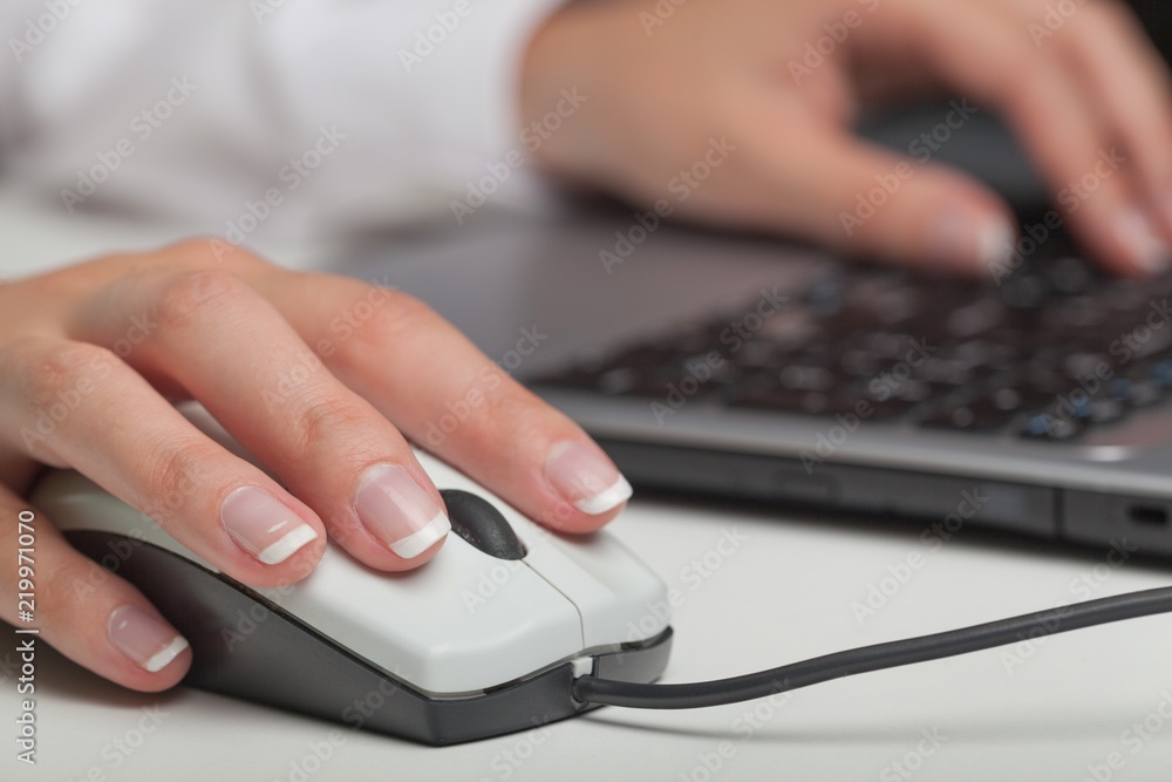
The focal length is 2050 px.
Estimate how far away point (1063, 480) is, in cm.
36.6
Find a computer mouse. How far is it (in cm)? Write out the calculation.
Pixel: (397, 626)
Endpoints: (32, 500), (669, 645)
Span in pixels = sqrt((669 - 32)^2 + (645 - 500)^2) = 653 px
Real span ≈ 10.1 cm
Depth = focal length * real span / span in pixels = 2050 * 10.1 / 653 = 31.7 cm
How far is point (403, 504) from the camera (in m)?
0.315
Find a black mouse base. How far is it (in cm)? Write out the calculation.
Pixel: (329, 667)
Endpoints: (67, 536), (658, 677)
Span in pixels = sqrt((658 - 67)^2 + (677 - 536)^2) = 608 px
Real span ≈ 9.5 cm
Depth = focal length * real span / span in pixels = 2050 * 9.5 / 608 = 32.0 cm
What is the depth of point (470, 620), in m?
0.310
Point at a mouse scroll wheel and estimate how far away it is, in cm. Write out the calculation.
Pixel: (482, 524)
Endpoints: (441, 490), (520, 558)
Span in pixels = sqrt((520 - 441)^2 + (558 - 490)^2) = 104 px
Real span ≈ 1.7 cm
Depth = focal length * real span / span in pixels = 2050 * 1.7 / 104 = 33.5 cm
